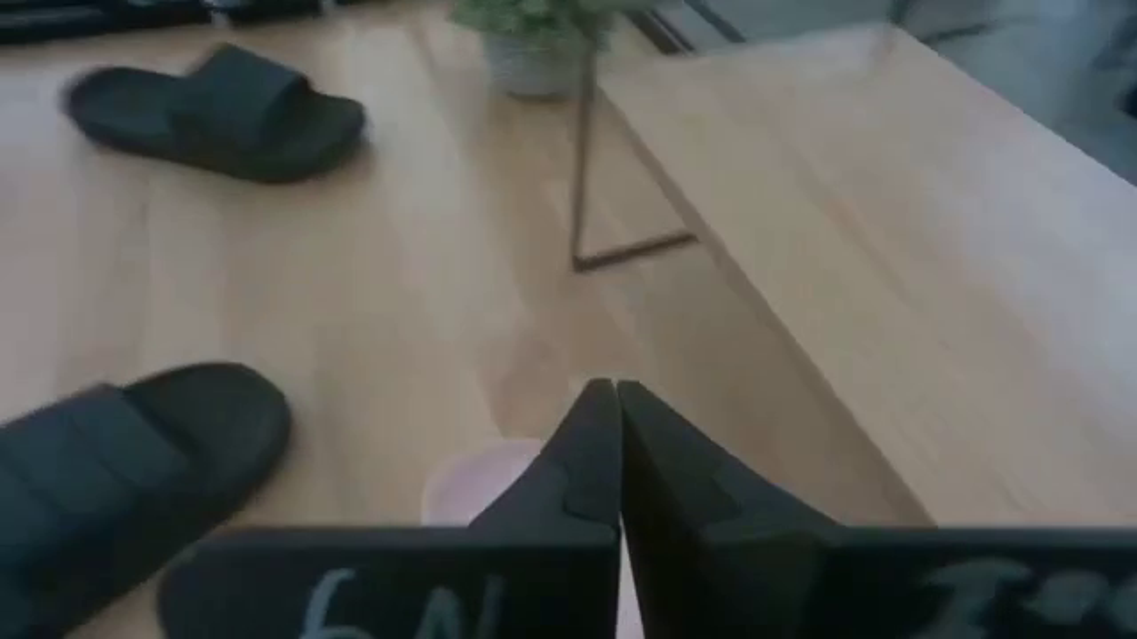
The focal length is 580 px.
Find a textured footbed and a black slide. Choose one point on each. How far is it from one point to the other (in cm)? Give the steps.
Textured footbed: at (116, 98), depth ≈ 45.9 cm
Black slide: at (238, 121), depth ≈ 42.0 cm
Offset across the image ≈ 12.6 cm
Depth offset = 45.9 − 42.0 = 3.9 cm
Total distance = √(offset across the image² + depth offset²) = √(12.6² + 3.9²) = 13.2 cm
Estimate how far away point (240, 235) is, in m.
0.416
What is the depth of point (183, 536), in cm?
27.2
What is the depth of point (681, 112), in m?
0.275
